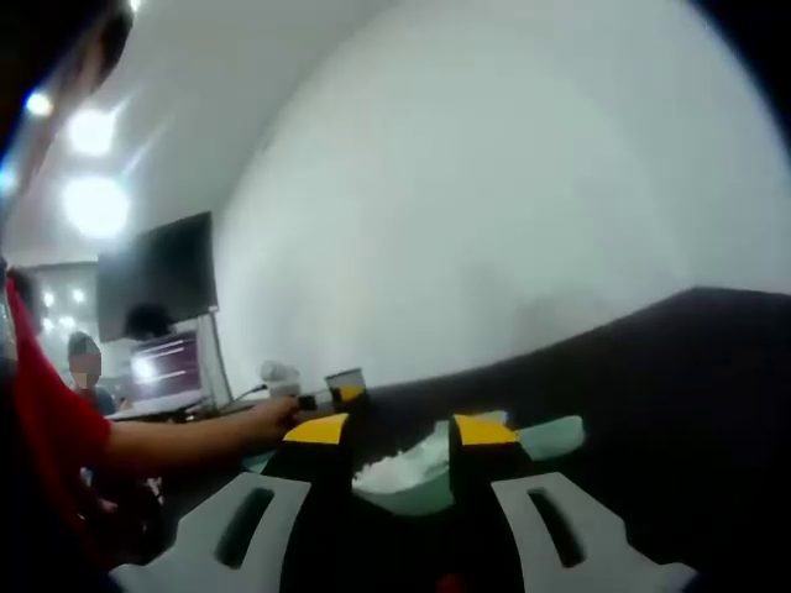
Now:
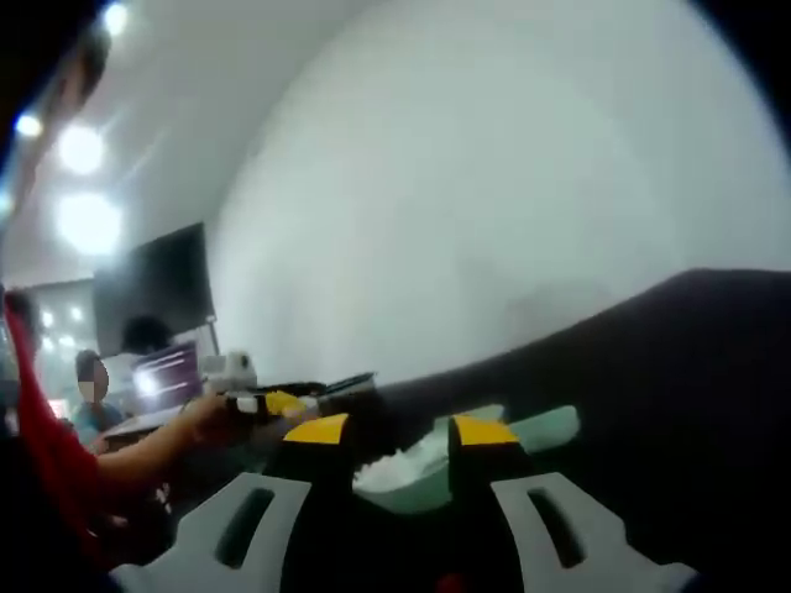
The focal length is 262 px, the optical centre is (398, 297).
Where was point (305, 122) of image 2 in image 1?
[317, 120]
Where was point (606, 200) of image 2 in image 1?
[613, 212]
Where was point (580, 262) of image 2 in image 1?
[585, 272]
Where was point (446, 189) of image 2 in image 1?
[456, 194]
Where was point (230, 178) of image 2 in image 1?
[238, 172]
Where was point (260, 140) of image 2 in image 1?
[270, 135]
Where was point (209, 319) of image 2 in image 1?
[211, 309]
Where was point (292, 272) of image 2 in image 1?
[296, 269]
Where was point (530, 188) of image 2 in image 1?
[539, 197]
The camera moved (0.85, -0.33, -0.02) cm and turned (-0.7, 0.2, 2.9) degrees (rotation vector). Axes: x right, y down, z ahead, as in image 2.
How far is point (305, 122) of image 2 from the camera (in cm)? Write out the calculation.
In image 1: (317, 120)
Lens distortion: too large to triangulate
Depth by eye ≈ 95.9 cm
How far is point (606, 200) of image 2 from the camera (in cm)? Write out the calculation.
In image 1: (613, 212)
Lens distortion: too large to triangulate
Depth by eye ≈ 40.4 cm
